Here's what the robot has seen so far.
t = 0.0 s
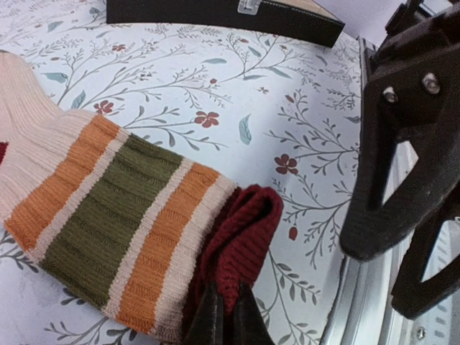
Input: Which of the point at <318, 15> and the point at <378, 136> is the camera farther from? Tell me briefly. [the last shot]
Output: It would be the point at <318, 15>.
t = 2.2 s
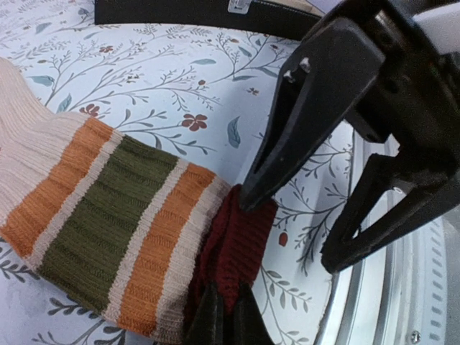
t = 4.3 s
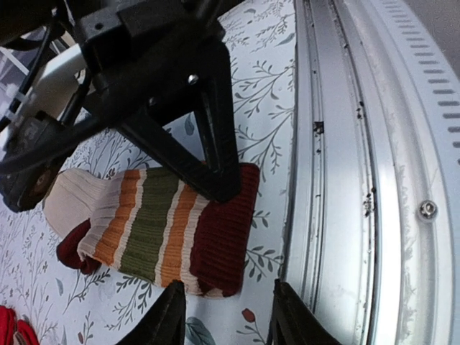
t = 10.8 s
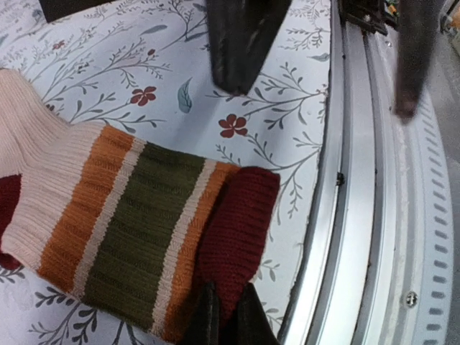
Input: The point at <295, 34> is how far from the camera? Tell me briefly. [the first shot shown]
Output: 31 centimetres from the camera.
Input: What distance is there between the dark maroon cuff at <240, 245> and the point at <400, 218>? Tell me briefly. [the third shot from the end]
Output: Roughly 7 centimetres.
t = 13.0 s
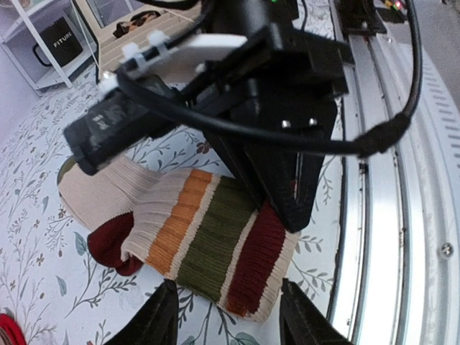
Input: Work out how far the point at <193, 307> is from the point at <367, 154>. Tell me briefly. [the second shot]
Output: Close to 20 centimetres.
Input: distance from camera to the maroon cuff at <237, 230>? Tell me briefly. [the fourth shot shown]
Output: Somewhere near 9 centimetres.
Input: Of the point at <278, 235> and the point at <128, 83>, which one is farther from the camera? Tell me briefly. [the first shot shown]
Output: Farther: the point at <128, 83>
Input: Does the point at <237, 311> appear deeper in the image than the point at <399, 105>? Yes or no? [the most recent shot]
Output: No.
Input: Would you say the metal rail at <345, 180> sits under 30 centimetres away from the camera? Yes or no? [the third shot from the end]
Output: Yes.
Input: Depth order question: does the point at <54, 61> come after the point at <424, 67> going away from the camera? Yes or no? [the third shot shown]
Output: No.
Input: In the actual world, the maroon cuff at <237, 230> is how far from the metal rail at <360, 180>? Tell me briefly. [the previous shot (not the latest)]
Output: Looks like 10 centimetres.
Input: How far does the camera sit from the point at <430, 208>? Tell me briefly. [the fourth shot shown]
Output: Depth: 14 centimetres.
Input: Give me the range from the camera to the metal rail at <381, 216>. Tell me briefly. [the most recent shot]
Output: The metal rail at <381, 216> sits about 14 centimetres away.
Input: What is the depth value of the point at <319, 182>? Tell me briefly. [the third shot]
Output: Roughly 13 centimetres from the viewpoint.
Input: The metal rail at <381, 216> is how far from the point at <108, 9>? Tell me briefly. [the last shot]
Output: Somewhere around 76 centimetres.
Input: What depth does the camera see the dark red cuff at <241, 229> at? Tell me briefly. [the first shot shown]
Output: The depth is 10 centimetres.
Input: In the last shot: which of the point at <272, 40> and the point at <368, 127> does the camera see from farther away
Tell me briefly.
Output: The farther one is the point at <368, 127>.
